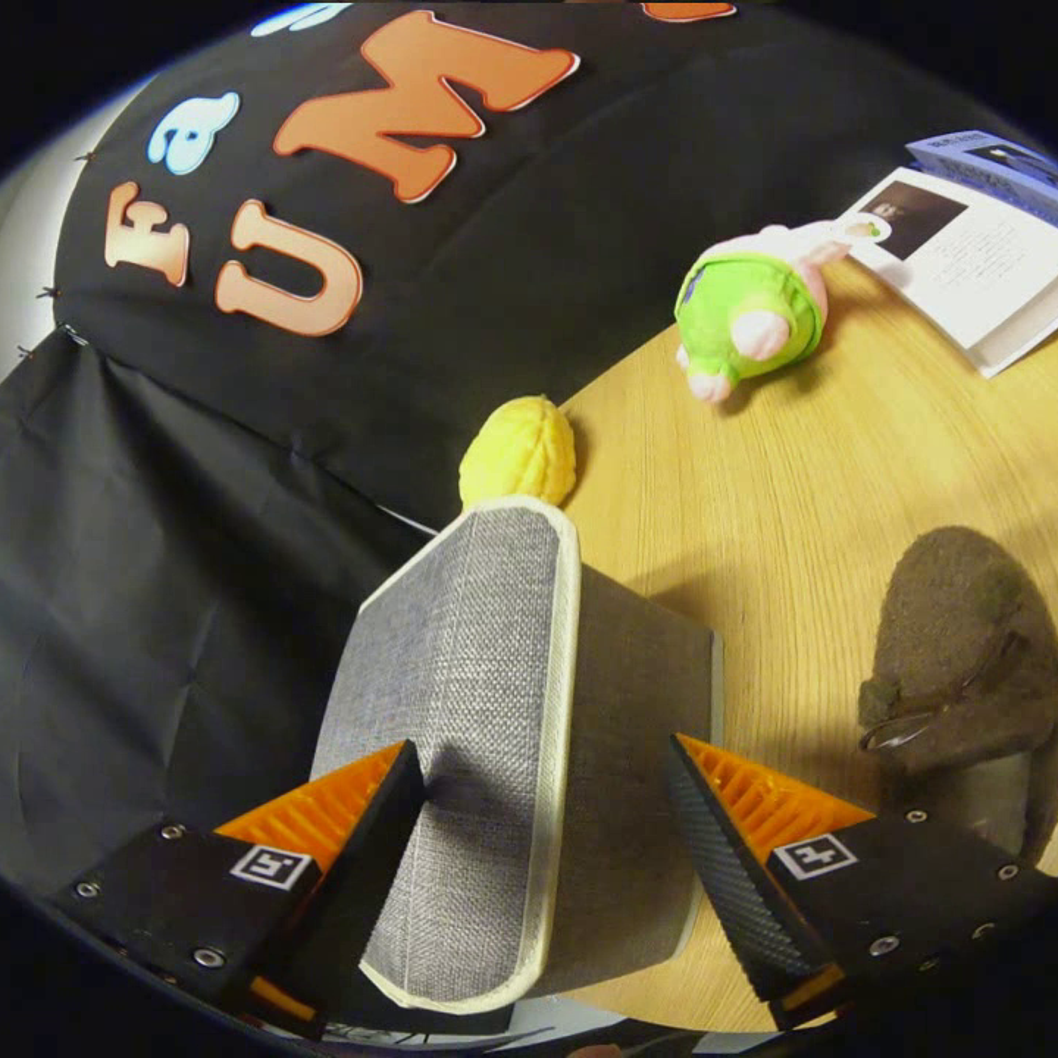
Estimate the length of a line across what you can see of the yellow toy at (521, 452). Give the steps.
Real size: about 12.7 cm
Endpoints: (464, 455), (576, 450)
Size in pixels = sqrt((576 - 464)^2 + (455 - 450)^2) = 112 px
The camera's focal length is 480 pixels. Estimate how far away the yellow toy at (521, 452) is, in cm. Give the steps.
Distance from the camera = focal length * real size / size in pixels = 480 * 12.7 / 112 = 54.4 cm
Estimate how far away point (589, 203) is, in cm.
45.9
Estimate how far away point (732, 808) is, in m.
0.096
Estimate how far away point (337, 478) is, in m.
1.071
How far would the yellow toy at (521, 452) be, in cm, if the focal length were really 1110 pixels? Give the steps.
Distance from the camera = focal length * real size / size in pixels = 1110 * 12.7 / 112 = 125.9 cm
